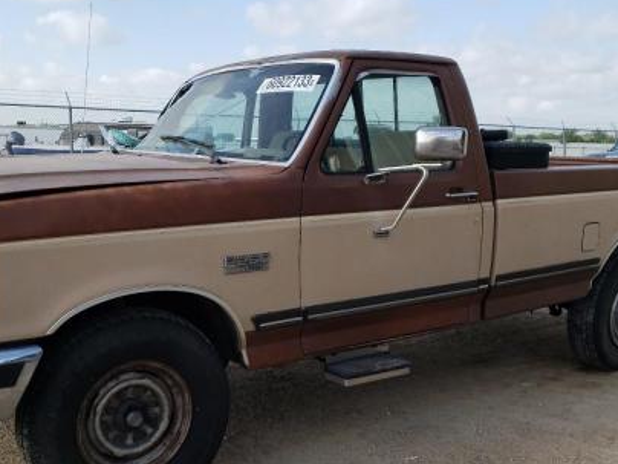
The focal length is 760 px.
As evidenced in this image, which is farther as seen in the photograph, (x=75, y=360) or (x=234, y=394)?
(x=234, y=394)

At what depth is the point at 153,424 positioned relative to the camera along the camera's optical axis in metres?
3.29

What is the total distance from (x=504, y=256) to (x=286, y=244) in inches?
63.3

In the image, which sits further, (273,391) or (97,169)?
(273,391)

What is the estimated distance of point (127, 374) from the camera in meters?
3.18

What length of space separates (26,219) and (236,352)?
3.93 feet

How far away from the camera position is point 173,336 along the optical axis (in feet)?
10.6

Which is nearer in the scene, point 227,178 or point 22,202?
point 22,202

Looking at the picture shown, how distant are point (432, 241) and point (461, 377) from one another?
157 centimetres

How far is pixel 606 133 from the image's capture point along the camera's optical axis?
28.3 meters

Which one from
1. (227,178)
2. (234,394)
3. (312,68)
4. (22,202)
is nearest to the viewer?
(22,202)

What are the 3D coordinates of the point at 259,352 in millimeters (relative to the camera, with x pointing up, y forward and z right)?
(-572, 3558, -235)

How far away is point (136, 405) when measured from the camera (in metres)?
3.23

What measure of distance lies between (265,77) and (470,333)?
10.5 feet

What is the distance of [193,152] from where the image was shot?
4224 mm

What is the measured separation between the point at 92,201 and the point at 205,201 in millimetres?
500

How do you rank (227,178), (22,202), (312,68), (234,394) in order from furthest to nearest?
1. (234,394)
2. (312,68)
3. (227,178)
4. (22,202)

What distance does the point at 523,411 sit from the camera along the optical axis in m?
4.64

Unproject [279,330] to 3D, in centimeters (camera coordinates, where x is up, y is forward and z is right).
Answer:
(-47, 359, -14)

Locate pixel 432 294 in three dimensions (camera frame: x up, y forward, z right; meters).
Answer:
(-0.35, 4.18, 0.68)

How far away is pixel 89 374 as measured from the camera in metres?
3.04

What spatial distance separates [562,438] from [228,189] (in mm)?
2375

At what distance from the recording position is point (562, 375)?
532cm
